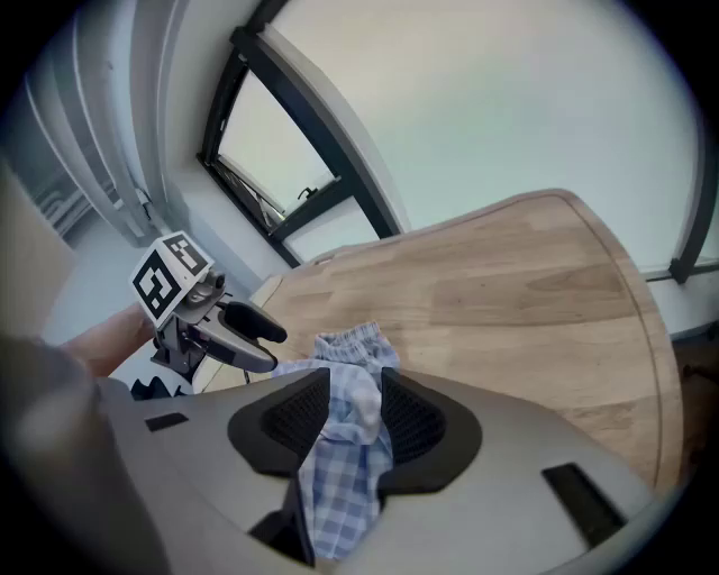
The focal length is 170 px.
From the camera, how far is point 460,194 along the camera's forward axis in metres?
0.581

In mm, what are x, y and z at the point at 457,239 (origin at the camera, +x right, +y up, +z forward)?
(185, 80, 276)

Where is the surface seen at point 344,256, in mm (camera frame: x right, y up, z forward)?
(-35, 85, 522)

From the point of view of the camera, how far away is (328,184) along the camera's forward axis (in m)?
0.735

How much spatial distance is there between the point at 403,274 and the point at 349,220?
2.273 feet

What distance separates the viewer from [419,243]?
0.339 metres

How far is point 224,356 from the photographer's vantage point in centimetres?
15.7

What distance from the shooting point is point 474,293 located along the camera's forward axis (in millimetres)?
190

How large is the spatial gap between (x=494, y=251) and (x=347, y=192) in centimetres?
67.8

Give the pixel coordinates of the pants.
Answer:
[351,393]

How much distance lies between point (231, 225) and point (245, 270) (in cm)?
36.3

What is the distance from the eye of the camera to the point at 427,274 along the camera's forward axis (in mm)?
263

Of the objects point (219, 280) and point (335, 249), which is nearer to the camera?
point (219, 280)

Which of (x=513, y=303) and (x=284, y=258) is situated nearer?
(x=513, y=303)

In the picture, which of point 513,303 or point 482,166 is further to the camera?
point 482,166

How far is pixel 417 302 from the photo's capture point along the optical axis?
23.7 cm

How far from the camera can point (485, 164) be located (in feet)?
1.483

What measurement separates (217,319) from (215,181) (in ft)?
4.706
